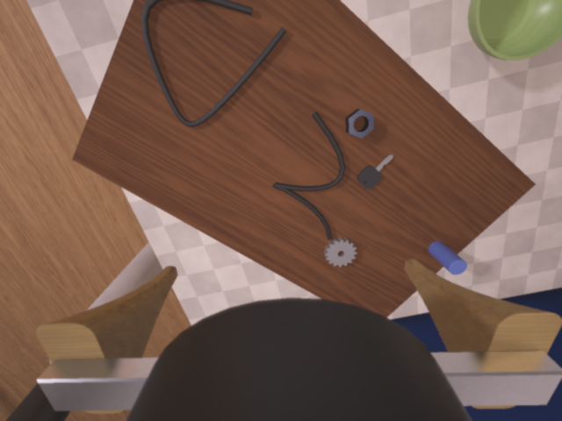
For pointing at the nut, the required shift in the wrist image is up.
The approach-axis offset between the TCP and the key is two hundred three millimetres.
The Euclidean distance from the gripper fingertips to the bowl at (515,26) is three hundred twenty-eight millimetres.
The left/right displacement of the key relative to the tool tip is one hundred two millimetres to the right.
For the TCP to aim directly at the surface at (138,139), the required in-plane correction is one hundred sixty-three millimetres to the left and twenty-nine millimetres up.
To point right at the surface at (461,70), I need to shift one hundred seventy-nine millimetres to the right and ninety-seven millimetres up.
